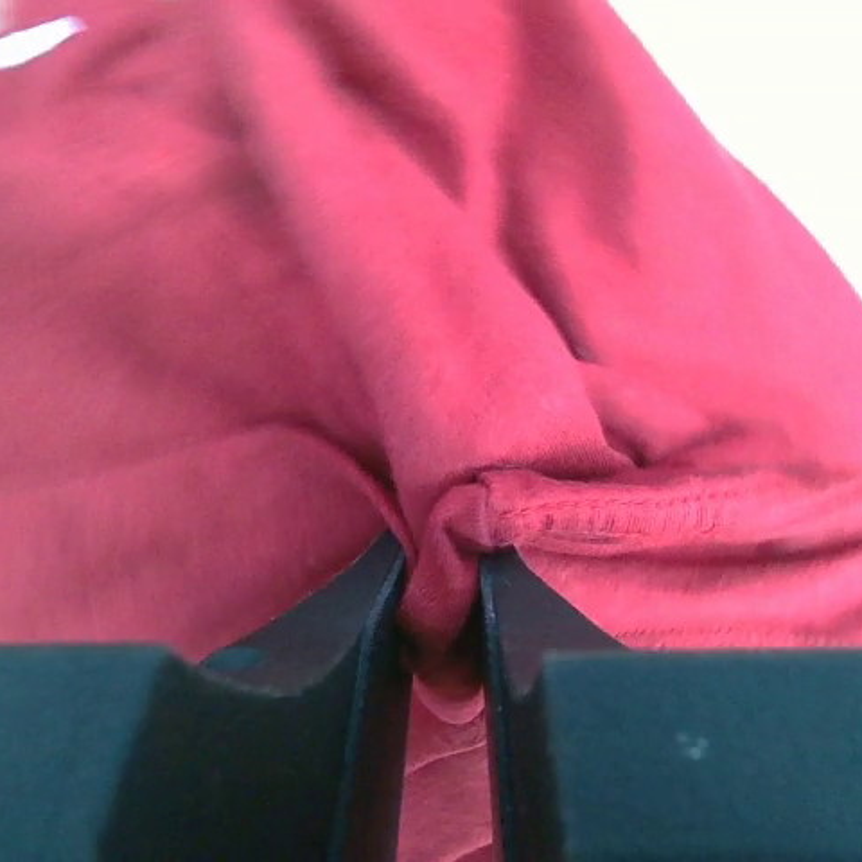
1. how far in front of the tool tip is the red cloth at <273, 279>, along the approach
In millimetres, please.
Roughly 29 millimetres.
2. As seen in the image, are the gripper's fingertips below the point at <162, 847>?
No.
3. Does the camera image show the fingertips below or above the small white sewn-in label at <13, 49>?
In the camera image, the fingertips are below the small white sewn-in label at <13, 49>.
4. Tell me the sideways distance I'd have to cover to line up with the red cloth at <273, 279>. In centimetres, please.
Roughly 3.3 centimetres to the left.
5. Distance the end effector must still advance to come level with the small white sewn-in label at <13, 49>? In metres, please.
0.055 metres ahead.
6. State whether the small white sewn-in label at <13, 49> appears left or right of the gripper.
Should be left.
